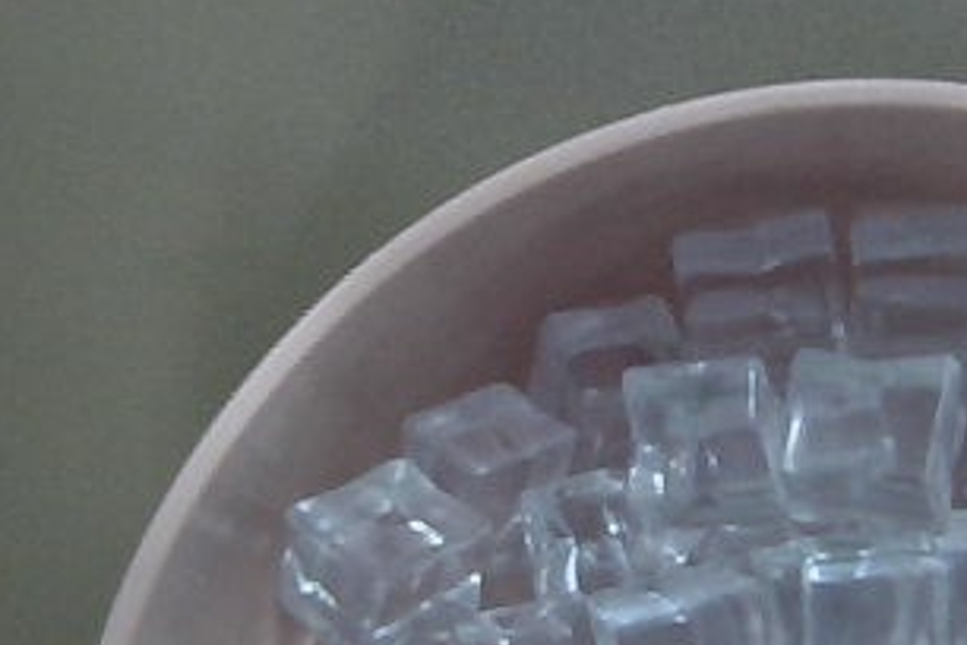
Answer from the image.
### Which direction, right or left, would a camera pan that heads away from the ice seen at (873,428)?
Left

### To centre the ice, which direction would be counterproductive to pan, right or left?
Left

